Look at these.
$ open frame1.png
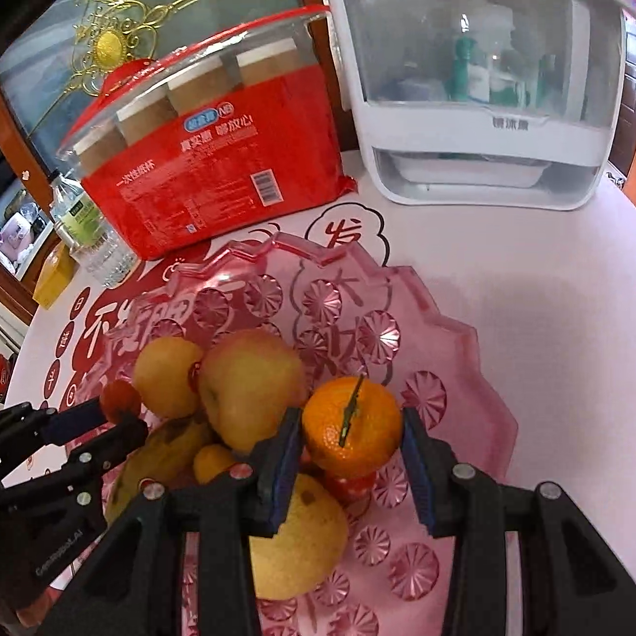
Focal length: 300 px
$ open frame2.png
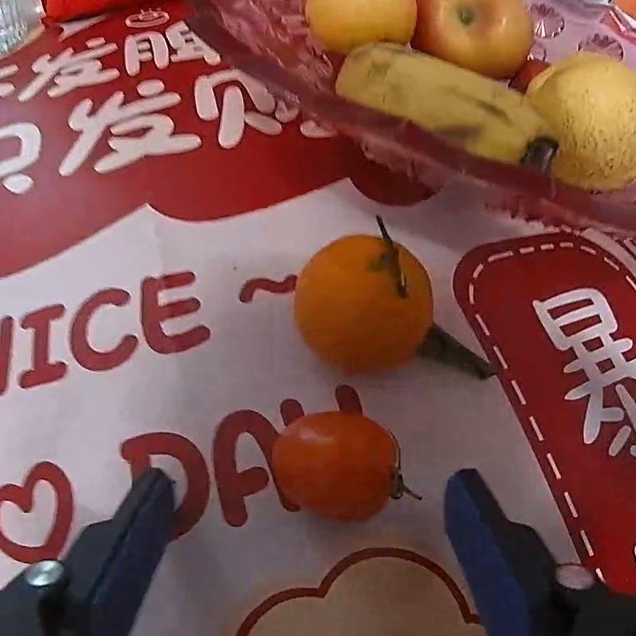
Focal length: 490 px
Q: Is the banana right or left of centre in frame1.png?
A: Left
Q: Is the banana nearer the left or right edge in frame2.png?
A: Right
